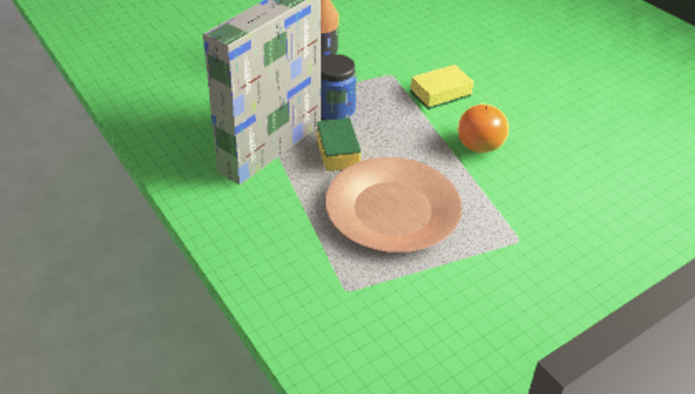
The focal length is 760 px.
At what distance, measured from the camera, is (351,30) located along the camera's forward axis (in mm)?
1564

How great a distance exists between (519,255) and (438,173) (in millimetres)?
186

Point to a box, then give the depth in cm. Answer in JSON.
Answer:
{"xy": [265, 80], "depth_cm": 113.8}

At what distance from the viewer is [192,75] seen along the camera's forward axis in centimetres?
143.2

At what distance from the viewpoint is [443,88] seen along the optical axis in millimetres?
1359

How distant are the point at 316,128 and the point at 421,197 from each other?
22.0 cm

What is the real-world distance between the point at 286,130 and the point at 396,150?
0.188 meters

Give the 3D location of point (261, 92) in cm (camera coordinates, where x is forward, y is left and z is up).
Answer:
(114.5, 13.0, 15.9)

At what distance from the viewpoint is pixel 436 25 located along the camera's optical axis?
1.586 meters

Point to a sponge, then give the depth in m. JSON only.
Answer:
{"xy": [338, 143], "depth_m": 1.236}

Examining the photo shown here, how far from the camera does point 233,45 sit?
41.01 inches

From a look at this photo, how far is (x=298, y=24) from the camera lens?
1140 millimetres

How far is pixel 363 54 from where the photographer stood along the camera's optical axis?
1501mm

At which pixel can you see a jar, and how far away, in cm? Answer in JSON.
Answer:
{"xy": [338, 87], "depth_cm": 128.3}

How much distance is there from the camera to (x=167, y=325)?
82.51 inches

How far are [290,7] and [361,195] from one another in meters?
0.310

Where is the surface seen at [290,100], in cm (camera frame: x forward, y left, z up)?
(121.7, 9.2, 15.5)
